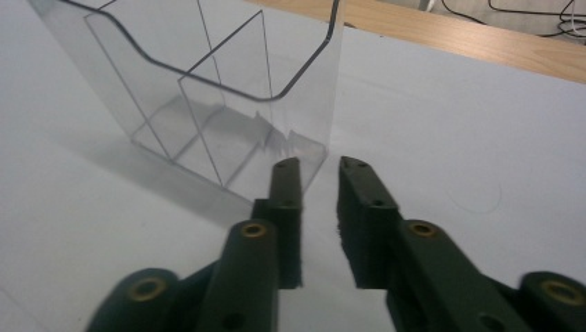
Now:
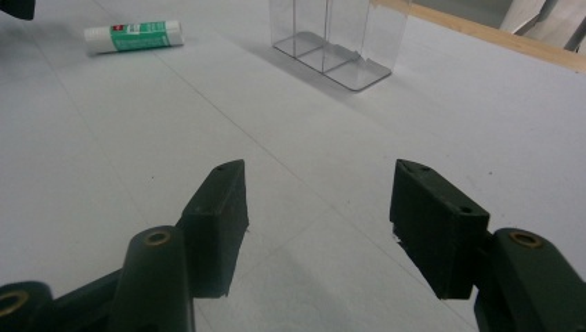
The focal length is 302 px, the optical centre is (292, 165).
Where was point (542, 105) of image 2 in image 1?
[341, 91]
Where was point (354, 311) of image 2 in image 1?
out of view
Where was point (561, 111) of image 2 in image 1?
[360, 94]
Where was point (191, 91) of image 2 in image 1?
out of view
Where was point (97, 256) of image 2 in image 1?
out of view
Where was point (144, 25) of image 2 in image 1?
out of view
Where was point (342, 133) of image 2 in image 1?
[94, 200]
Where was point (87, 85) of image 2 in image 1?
out of view
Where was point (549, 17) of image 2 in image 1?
out of view
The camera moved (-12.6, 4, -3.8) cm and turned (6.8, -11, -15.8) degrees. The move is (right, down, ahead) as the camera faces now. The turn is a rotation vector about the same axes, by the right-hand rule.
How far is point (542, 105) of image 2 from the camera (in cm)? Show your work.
Match in image 1: (341, 91)
Lens distortion: small
Corrected for the turn = (341, 91) rotated by (-6.8, 11, 15.8) degrees = (415, 149)
Disparity in x = 415 - 542 = -127 px
Pixels from centre = 415 - 292 = 123 px
Depth = (focal length × move right - pixels from centre × move ahead) / disparity = (302 × (-12.6) - 123 × (-3.8)) / (-127) = (-3805.2 - (-467.4)) / (-127) = -3337.8 / (-127) = 26.3 cm
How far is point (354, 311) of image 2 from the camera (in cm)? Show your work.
Match in image 1: out of view, so can't triangulate
Depth ≈ 14.6 cm
